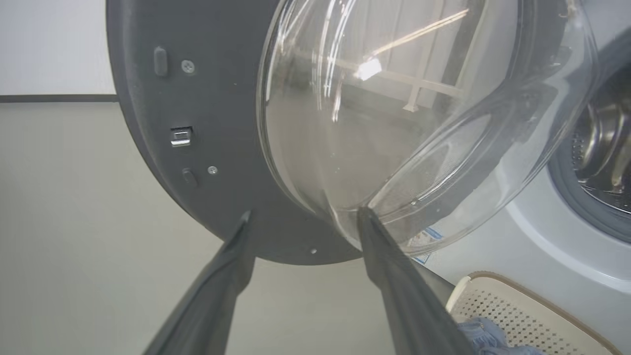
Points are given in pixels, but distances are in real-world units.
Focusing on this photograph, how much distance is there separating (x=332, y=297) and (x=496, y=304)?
34.0cm

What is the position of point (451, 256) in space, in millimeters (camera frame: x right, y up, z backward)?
(313, -198, -558)

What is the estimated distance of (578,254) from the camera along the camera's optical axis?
15.30 inches

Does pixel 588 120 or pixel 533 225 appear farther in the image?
pixel 533 225

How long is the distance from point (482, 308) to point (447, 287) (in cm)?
8.3

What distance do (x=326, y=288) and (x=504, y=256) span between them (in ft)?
1.21

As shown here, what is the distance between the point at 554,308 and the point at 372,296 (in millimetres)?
338

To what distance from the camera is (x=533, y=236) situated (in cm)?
42.7

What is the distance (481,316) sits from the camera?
507 mm

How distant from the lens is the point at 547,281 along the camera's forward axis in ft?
1.44

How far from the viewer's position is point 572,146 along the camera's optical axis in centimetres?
34.8

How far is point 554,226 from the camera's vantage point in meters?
0.40

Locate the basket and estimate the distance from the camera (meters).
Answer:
[498,296], 0.487 meters

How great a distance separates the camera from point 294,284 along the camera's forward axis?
554 millimetres

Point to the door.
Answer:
[207,147]

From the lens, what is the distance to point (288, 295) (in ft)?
1.75

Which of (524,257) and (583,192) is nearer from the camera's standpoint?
(583,192)

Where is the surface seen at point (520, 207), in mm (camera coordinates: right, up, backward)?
(361, -66, -422)
